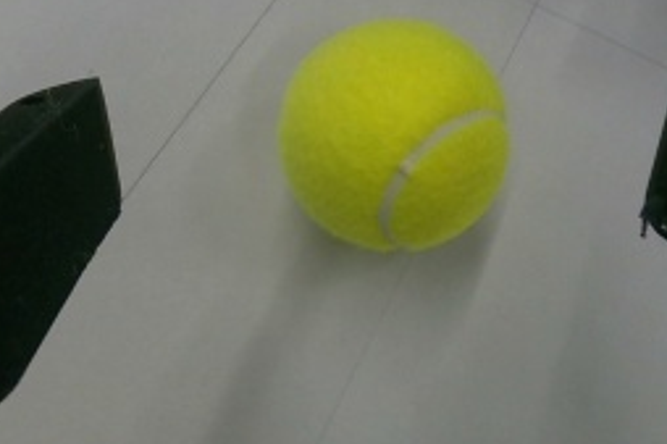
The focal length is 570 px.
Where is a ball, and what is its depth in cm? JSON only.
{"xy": [395, 135], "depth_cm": 13.8}
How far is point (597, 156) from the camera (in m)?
0.211
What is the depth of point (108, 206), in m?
0.088
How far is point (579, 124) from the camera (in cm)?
21.6
